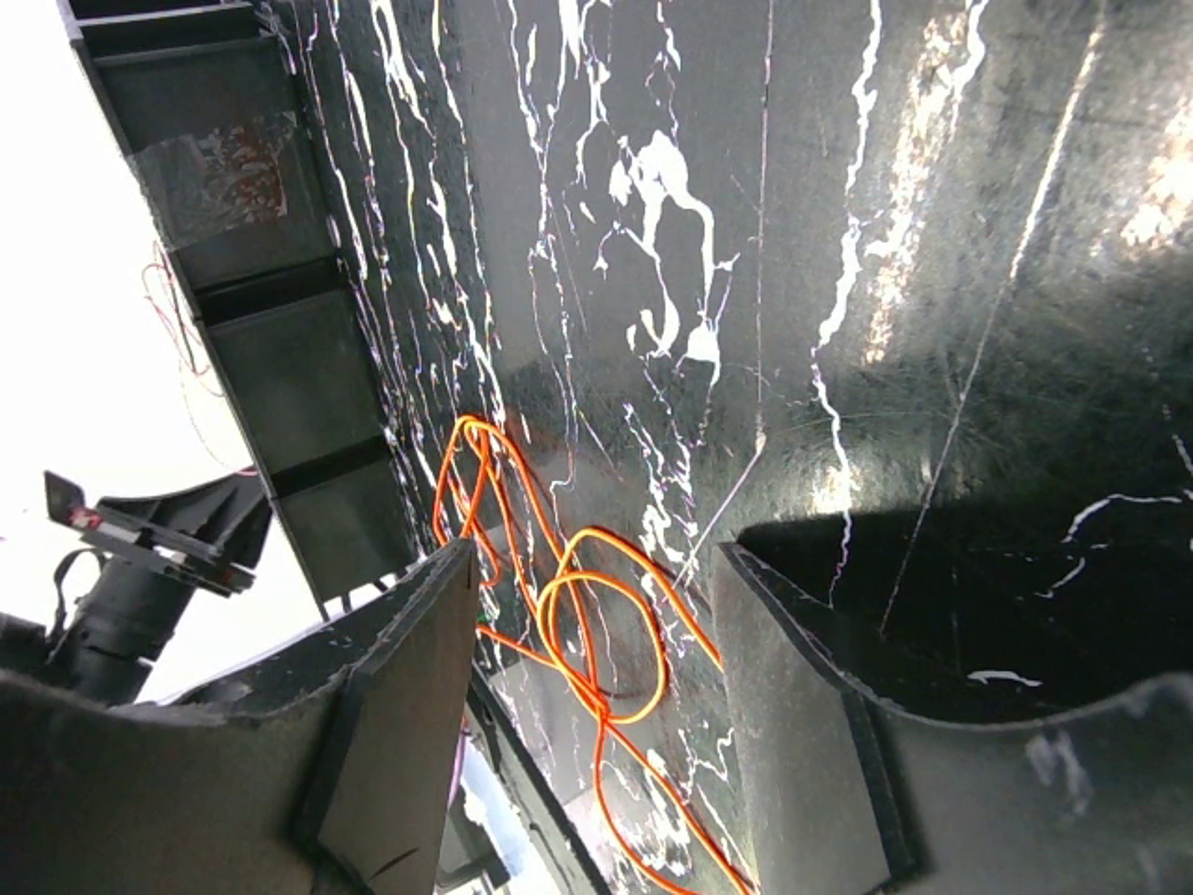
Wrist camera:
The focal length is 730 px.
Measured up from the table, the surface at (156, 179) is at 7 centimeters.
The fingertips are 2 centimeters off the table.
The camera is 7 centimeters above the table.
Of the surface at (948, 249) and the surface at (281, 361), the surface at (281, 361) is higher.
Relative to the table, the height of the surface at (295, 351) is 4 centimeters.
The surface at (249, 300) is 5 centimeters above the table.
